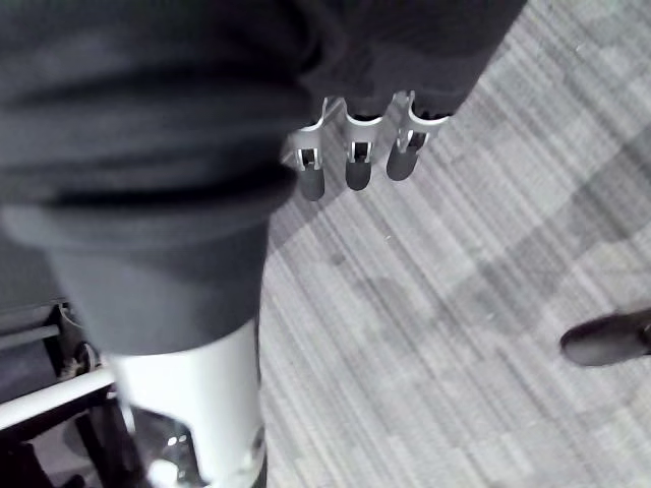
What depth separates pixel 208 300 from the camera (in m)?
0.057

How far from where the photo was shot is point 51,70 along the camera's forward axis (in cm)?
3.7

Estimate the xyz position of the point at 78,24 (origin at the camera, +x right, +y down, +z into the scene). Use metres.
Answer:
(-0.027, -0.026, 0.034)

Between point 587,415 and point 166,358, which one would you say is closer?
point 166,358

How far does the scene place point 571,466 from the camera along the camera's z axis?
51.8 centimetres

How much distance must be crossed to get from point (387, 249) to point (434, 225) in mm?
108

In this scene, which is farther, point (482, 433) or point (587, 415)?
point (482, 433)

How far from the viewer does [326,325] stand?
0.752m

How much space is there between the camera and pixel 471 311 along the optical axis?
0.582 meters

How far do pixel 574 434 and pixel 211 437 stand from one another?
69.1 cm

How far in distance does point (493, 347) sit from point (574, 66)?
19.05 inches

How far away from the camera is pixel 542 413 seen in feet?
1.756

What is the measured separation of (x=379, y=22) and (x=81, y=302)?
7.5 centimetres

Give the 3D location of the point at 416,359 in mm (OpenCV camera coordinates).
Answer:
(206, 221, 643)

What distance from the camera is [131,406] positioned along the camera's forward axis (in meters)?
0.066

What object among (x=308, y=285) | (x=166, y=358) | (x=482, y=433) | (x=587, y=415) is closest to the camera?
(x=166, y=358)

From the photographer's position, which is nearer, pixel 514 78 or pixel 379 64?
pixel 379 64

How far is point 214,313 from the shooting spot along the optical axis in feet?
0.194

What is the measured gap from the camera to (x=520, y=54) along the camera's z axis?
51.5 cm

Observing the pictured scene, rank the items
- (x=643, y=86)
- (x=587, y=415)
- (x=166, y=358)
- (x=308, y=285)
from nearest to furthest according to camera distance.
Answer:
(x=166, y=358) → (x=643, y=86) → (x=587, y=415) → (x=308, y=285)

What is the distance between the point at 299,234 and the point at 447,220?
1.130 ft

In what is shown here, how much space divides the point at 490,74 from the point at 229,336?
2.170ft

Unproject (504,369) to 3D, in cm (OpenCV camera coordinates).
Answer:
(34.0, 21.2, 56.2)
